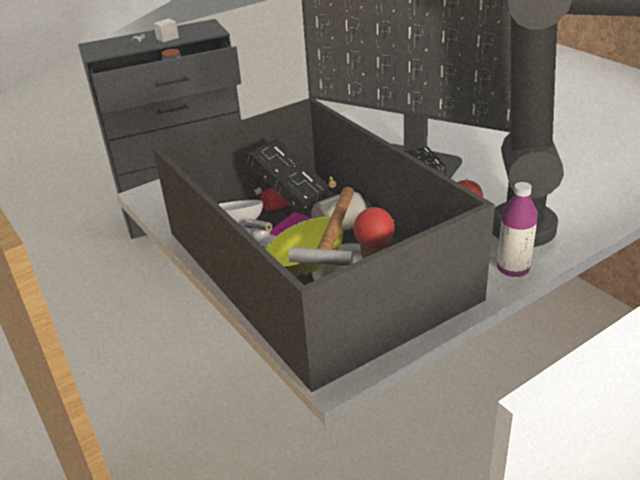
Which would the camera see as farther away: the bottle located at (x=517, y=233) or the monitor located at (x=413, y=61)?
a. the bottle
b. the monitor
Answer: b.
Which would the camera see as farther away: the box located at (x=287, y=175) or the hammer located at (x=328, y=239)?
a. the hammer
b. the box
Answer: b.
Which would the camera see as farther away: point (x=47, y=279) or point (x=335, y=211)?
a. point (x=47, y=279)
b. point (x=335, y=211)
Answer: a.
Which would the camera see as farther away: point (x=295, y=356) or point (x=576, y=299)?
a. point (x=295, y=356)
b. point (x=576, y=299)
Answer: b.
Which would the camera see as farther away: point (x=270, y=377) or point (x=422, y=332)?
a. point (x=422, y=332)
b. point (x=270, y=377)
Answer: b.
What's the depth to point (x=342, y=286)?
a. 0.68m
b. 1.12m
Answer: b.
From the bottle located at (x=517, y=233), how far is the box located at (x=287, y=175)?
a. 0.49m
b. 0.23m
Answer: a.
